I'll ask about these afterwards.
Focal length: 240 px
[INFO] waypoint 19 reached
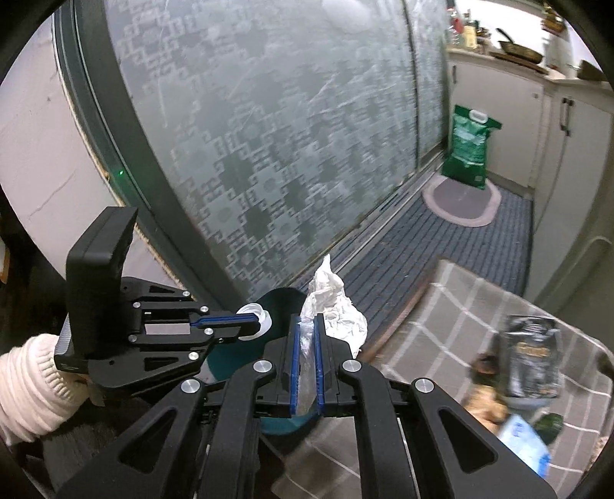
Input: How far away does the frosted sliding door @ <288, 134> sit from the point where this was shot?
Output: I'd say 42.1 centimeters.
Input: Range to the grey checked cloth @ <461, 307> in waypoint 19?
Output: That's 16.8 centimeters.
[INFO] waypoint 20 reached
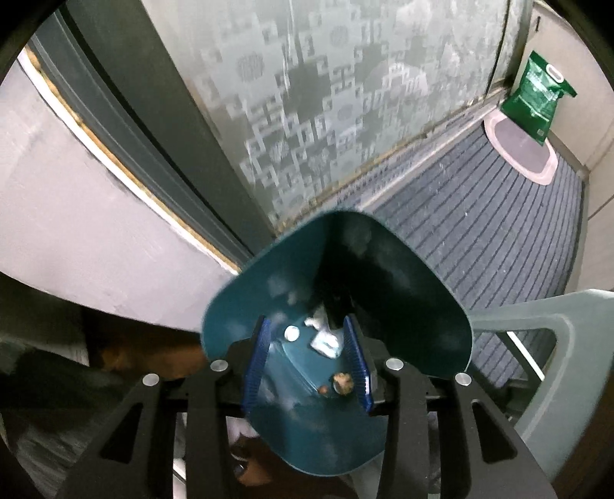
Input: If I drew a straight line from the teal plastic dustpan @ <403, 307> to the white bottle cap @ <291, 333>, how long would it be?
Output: Estimated: 24.4 centimeters.
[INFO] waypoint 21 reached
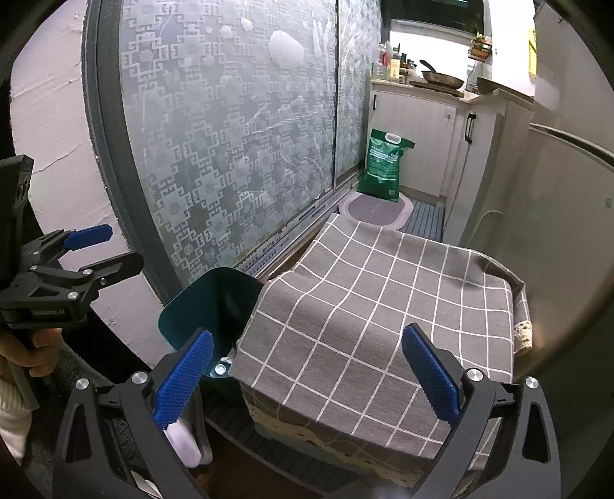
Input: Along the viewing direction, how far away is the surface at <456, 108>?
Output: Roughly 91.2 centimeters.
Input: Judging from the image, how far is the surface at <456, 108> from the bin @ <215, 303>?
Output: They're about 147.5 centimeters apart.
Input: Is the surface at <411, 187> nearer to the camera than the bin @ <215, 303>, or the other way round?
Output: The bin @ <215, 303> is nearer the lens.
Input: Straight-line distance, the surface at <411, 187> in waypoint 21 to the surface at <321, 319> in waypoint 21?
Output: roughly 145.3 centimeters
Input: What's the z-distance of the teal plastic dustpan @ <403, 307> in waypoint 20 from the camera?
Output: About 29.1 centimeters from the camera.
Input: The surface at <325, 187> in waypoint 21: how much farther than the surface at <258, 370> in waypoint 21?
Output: It's 92.3 centimeters farther away.
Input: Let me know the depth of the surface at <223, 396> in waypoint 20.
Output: I'd estimate 6.4 centimeters.
